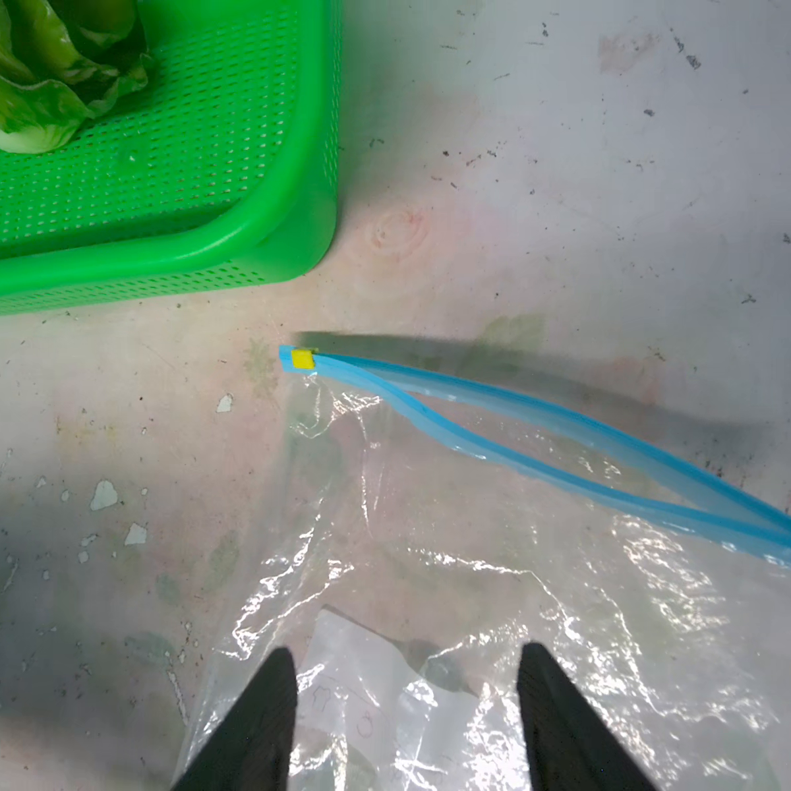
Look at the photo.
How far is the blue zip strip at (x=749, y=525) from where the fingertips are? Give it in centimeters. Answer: 18.3
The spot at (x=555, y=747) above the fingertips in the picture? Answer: no
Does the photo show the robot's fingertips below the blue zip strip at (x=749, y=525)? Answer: yes
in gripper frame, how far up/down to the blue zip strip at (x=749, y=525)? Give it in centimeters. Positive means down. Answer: 4.1
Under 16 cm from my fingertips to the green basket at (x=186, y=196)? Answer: no
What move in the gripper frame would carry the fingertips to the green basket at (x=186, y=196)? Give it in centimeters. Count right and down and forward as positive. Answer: (-14.3, -7.5, 26.2)
